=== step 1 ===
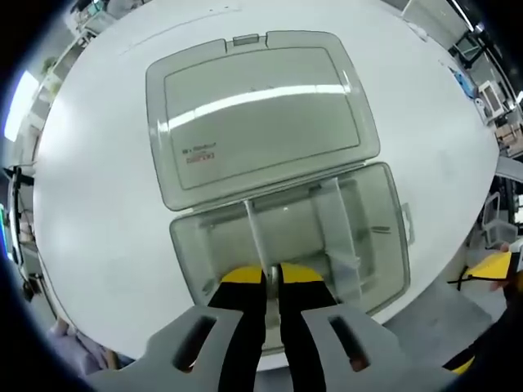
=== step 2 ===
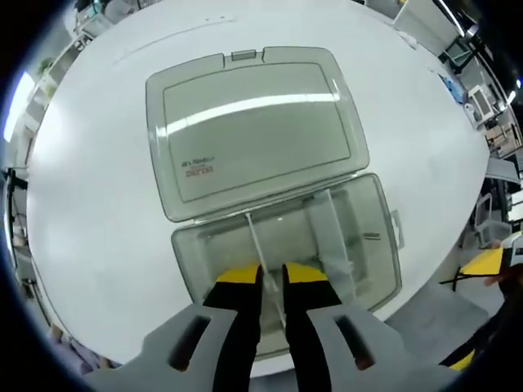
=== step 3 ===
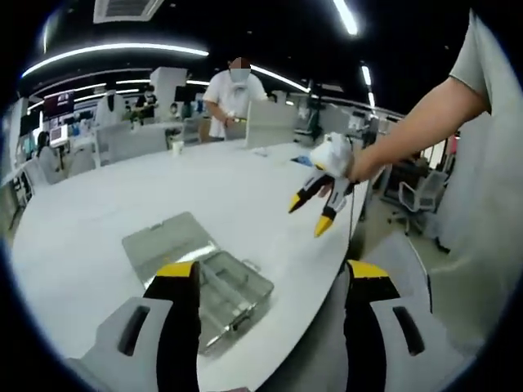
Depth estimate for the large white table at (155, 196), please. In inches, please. It's about 20.0 in away.
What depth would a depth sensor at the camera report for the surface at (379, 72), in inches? The surface at (379, 72) sits about 111.0 in away.
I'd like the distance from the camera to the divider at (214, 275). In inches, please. The depth is 9.3 in.
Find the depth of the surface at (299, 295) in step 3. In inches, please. Maybe 10.6 in.
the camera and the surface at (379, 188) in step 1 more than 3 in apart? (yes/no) Yes.
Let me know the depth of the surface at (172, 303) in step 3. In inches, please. Its depth is about 2.3 in.
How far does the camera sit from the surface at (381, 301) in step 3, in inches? Looks like 2.0 in.
